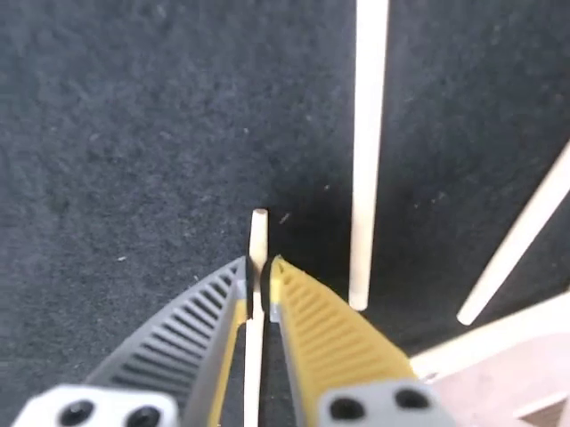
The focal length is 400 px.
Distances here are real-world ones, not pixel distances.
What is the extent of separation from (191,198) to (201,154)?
0.046 feet

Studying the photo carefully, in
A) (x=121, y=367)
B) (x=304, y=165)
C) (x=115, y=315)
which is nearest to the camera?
(x=121, y=367)

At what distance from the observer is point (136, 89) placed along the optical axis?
0.318 ft

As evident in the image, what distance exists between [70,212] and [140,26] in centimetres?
5.7

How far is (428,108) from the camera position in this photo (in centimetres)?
9.6

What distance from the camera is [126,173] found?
0.109 metres

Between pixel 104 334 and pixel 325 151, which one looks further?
pixel 104 334

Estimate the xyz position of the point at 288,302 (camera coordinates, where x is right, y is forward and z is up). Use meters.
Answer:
(0.003, 0.106, -0.025)

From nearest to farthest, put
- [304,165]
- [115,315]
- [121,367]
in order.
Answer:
[121,367], [304,165], [115,315]

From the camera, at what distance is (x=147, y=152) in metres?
0.106

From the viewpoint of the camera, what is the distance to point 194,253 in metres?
0.122

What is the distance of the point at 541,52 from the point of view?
0.089 meters

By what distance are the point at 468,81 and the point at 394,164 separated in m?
0.025

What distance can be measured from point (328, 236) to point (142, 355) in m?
0.057

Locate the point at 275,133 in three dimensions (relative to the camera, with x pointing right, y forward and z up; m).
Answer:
(0.000, 0.101, 0.019)

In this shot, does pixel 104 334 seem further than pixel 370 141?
Yes

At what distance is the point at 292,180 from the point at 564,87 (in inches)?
2.63

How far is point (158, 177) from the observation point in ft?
0.358

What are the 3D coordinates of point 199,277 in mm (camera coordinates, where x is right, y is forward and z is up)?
(-24, 127, -22)

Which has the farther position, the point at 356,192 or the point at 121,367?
the point at 356,192

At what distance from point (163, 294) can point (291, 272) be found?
0.146 ft

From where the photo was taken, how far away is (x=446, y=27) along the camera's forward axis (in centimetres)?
8.7

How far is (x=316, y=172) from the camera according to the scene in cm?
10.6
